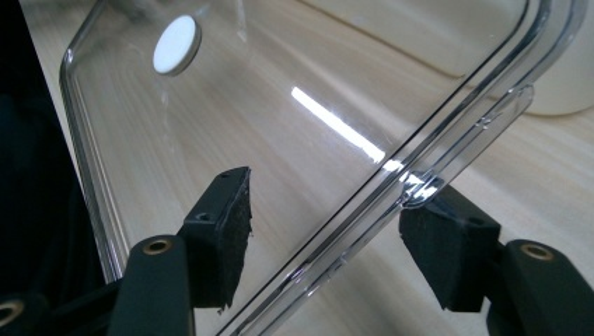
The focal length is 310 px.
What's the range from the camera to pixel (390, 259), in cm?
13.8 centimeters.
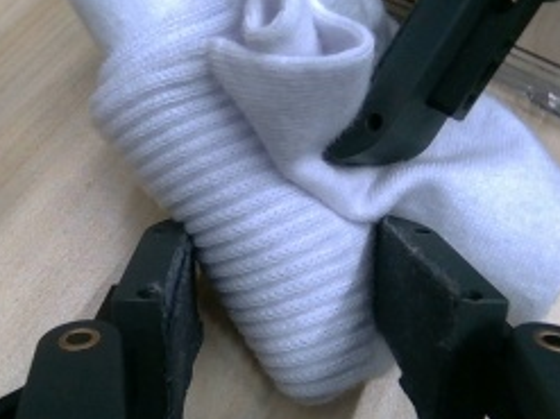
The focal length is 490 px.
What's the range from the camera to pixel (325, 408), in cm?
10.4 centimeters.
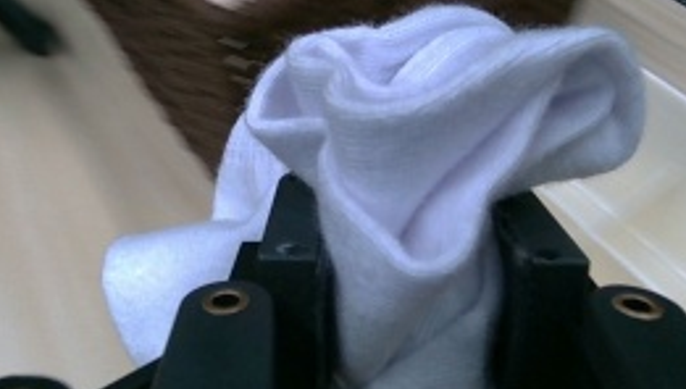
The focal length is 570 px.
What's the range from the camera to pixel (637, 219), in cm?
28.4 centimeters.
